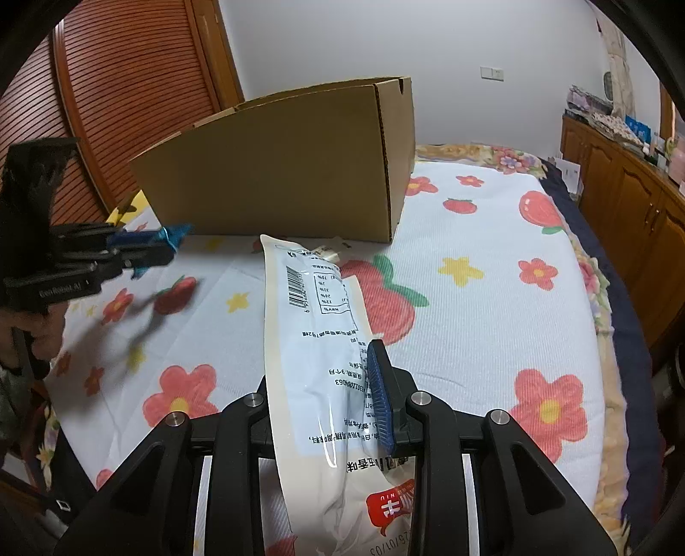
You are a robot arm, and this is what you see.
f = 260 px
Determine the distance from the long white plastic snack pouch seen at <313, 342> to the flowered bedspread seen at <492, 308>. [centimetres] Digits only.
11.6
Work out how far the long white plastic snack pouch seen at <313, 342> is from the camera's viewpoint. [centimetres] Digits only.
10.3
What's the distance to pixel <317, 205> from the camera position in centimetres? Digits only.
20.2
Of the flowered bedspread seen at <492, 308> and pixel <193, 181>, which has the smaller depth?
flowered bedspread seen at <492, 308>
Can you measure pixel <396, 403> to pixel <317, 205> in centimetres? Digits only.
16.5
Do you think pixel <198, 101> or pixel <396, 403> is closer to the camera?
pixel <396, 403>
